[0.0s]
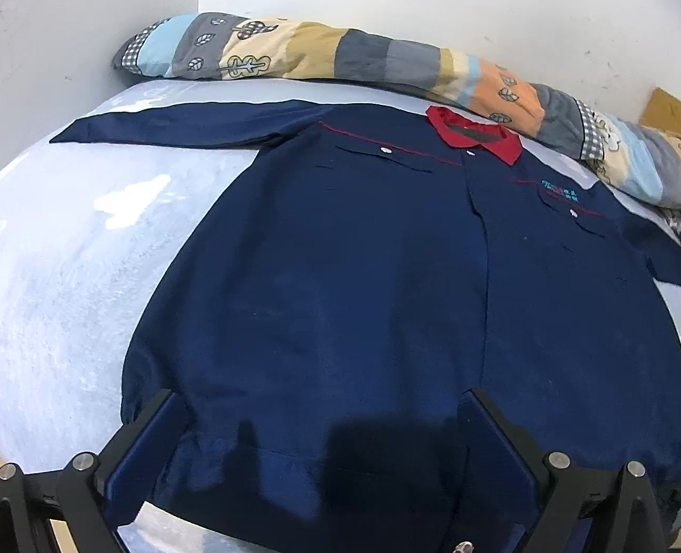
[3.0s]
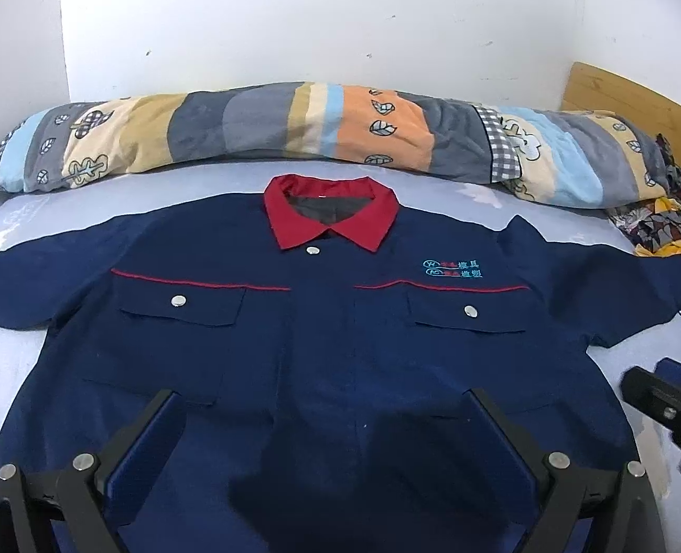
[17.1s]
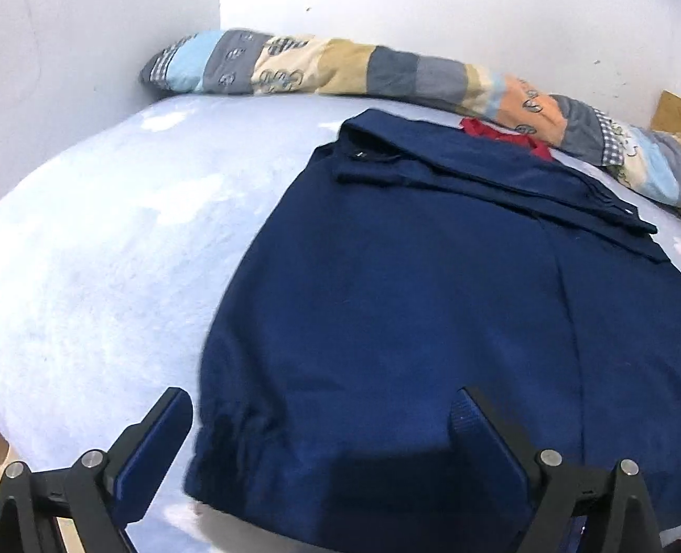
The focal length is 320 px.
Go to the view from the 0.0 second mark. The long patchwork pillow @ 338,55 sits 56.4 cm from the camera.
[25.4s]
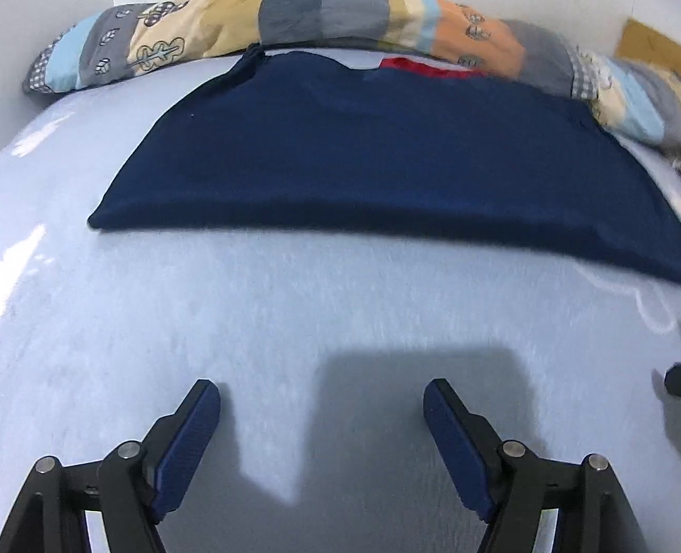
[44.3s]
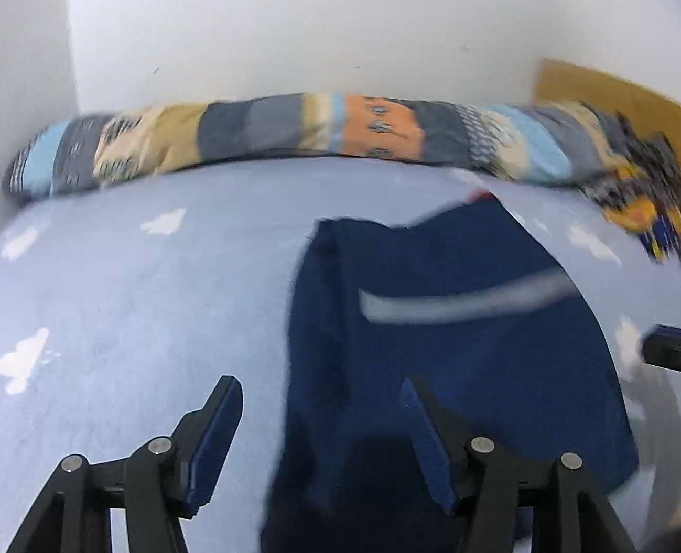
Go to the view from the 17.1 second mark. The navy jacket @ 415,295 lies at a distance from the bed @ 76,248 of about 30.4 cm.
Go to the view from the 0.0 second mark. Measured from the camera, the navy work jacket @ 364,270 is 21.7 cm away.
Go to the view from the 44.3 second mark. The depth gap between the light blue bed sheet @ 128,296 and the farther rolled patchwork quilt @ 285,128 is 30.5 cm.
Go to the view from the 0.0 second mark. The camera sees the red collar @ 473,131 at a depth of 49.5 cm.
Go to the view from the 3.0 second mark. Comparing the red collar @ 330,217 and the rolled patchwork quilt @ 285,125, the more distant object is the rolled patchwork quilt.
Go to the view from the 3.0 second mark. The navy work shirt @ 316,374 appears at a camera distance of 22.5 cm.
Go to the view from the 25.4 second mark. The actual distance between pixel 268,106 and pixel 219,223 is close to 13.5 cm.
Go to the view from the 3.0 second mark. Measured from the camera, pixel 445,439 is 19.0 cm away.
